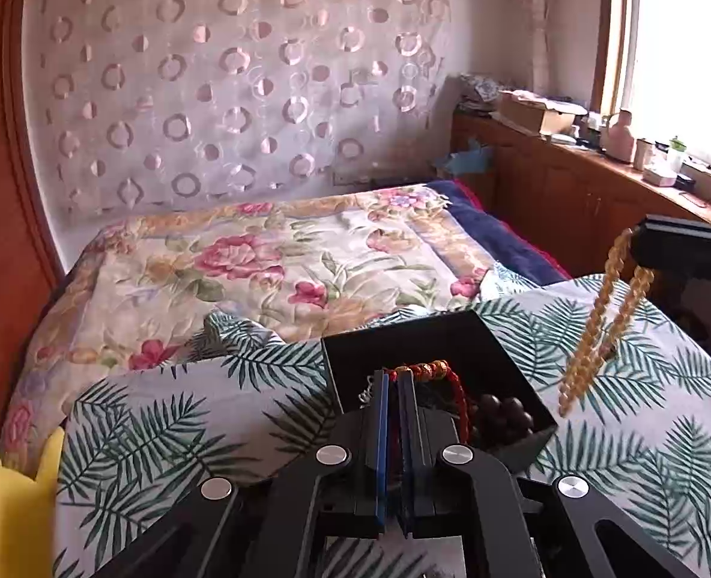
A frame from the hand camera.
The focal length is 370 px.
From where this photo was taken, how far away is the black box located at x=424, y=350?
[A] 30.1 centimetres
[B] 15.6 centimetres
[A] 30.1 centimetres
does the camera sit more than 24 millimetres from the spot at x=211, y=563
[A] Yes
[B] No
[A] Yes
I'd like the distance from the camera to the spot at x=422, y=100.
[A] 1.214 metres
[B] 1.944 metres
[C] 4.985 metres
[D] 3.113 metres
[B] 1.944 metres
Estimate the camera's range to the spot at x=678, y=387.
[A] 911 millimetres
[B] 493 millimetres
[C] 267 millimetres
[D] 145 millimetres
[C] 267 millimetres
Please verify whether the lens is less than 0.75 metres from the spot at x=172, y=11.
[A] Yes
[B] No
[B] No
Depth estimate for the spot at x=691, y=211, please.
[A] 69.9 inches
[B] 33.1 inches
[B] 33.1 inches
